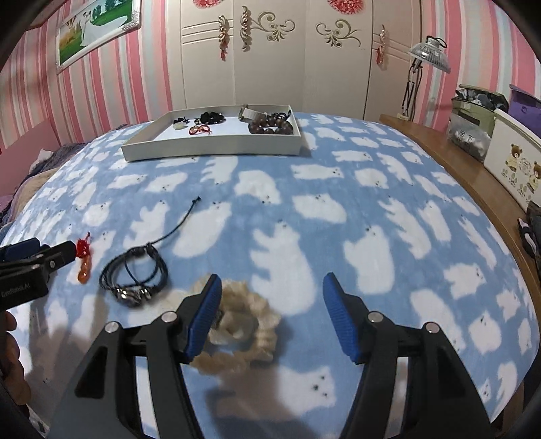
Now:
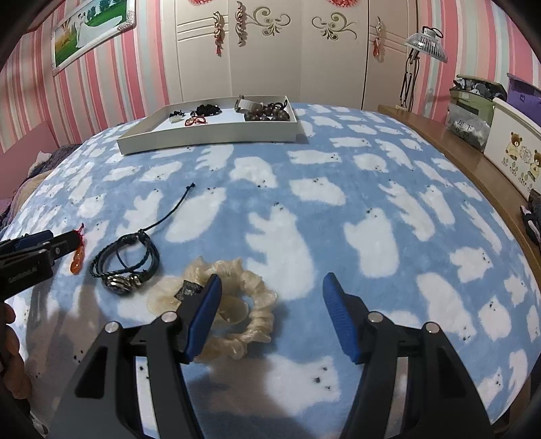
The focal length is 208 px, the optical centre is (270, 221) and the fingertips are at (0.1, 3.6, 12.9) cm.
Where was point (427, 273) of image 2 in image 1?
[421, 289]
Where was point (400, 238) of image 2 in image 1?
[396, 256]
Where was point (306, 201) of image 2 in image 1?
[308, 219]
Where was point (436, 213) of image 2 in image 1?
[432, 230]
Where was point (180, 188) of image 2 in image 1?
[186, 202]
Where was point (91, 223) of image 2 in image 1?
[97, 232]
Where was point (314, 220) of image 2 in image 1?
[316, 238]
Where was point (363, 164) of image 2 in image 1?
[364, 180]
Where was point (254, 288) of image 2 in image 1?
[259, 310]
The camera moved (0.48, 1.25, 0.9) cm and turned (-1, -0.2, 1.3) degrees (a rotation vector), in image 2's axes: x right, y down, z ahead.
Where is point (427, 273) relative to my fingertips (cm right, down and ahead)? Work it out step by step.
Same point in image 1: (421, 289)
Lens distortion: too large to triangulate
Depth by eye ≈ 13.9 cm
Right of the camera ≈ 13.6 cm
Down from the camera ≈ 4.5 cm
Offset = (right, down, depth) − fingertips = (13.6, 4.5, 13.9) − (0.1, 3.6, 12.9) = (13.5, 0.9, 1.0) cm
Between the fingers? no
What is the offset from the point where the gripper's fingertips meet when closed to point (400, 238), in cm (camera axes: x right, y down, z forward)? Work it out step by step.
Same point in image 1: (396, 256)
Lens distortion: too large to triangulate
Depth by eye ≈ 16.7 cm
Right of the camera ≈ 12.1 cm
Down from the camera ≈ 1.6 cm
Offset = (right, down, depth) − fingertips = (12.1, 1.6, 16.7) − (0.1, 3.6, 12.9) = (12.0, -2.0, 3.8) cm
Between the fingers? no
